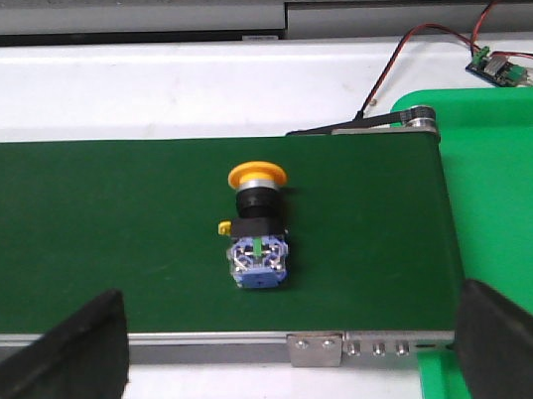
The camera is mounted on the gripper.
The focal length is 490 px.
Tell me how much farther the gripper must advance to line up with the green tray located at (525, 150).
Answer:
312 millimetres
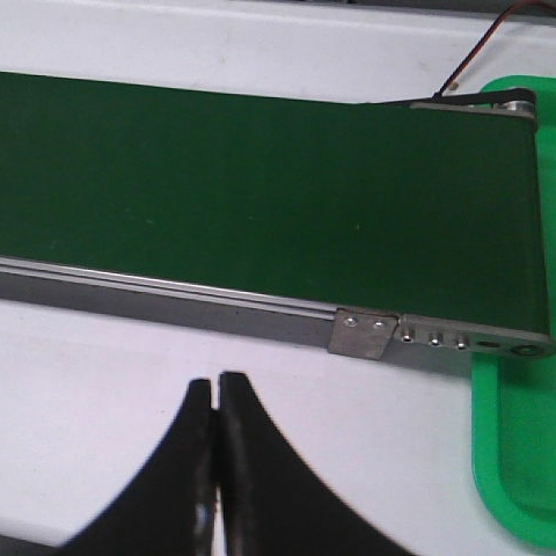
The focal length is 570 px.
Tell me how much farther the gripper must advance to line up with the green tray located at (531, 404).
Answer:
197 millimetres
